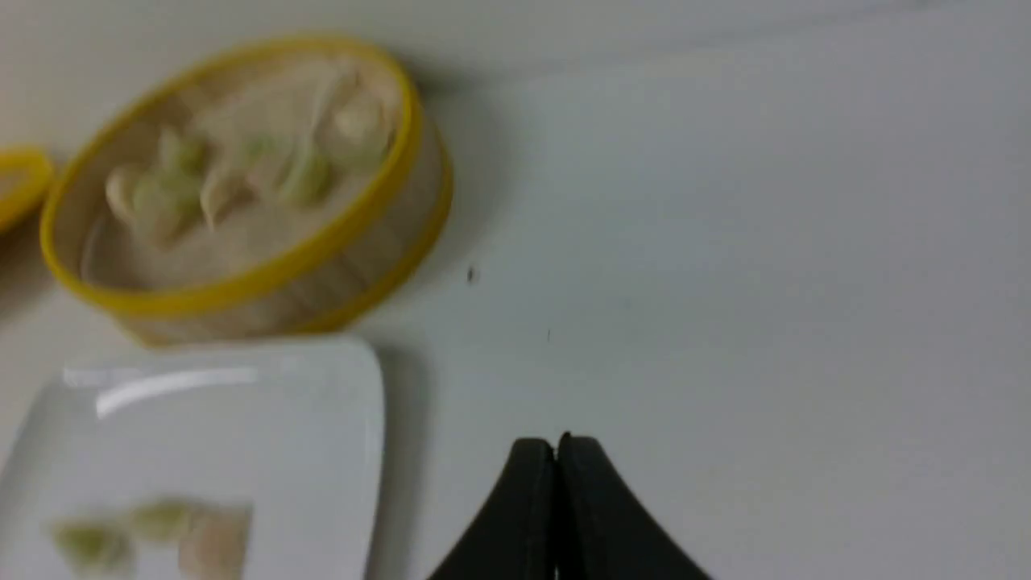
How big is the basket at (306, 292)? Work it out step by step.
True size ≈ 21.9 cm
Opposite edges: (77, 295), (425, 115)
Size in pixels = √((425 - 77)² + (295 - 115)²) = 392 px
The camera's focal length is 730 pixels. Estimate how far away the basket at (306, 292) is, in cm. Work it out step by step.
Distance = focal length × true size / size in pixels = 730 × 21.9 / 392 = 40.8 cm
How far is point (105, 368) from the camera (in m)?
0.438
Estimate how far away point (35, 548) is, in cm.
39.0
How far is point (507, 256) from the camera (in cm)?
42.6
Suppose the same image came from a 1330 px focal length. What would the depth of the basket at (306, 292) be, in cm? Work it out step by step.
Distance = focal length × true size / size in pixels = 1330 × 21.9 / 392 = 74.3 cm
